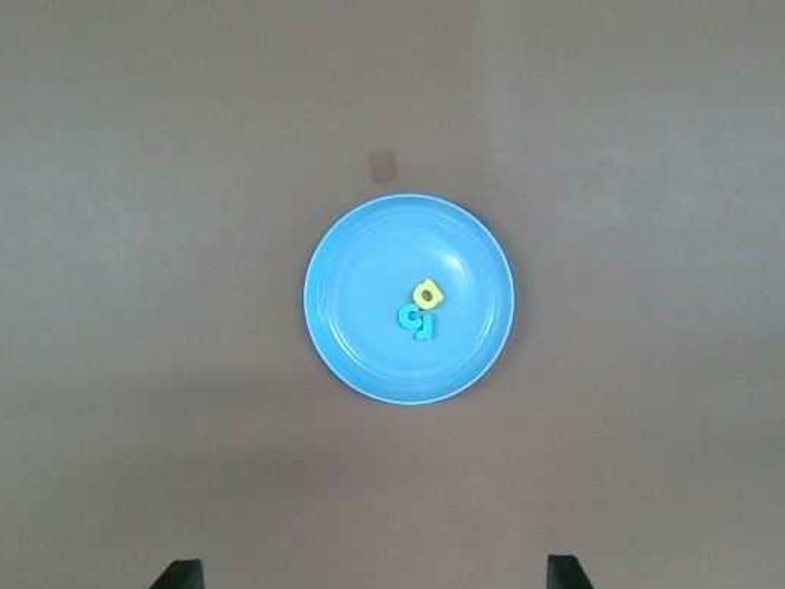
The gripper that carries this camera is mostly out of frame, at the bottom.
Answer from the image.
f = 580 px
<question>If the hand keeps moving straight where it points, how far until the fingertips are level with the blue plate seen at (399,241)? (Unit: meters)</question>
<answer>0.401m</answer>
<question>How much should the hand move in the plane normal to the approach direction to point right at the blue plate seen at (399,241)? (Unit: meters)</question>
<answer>left 0.006m, up 0.133m</answer>
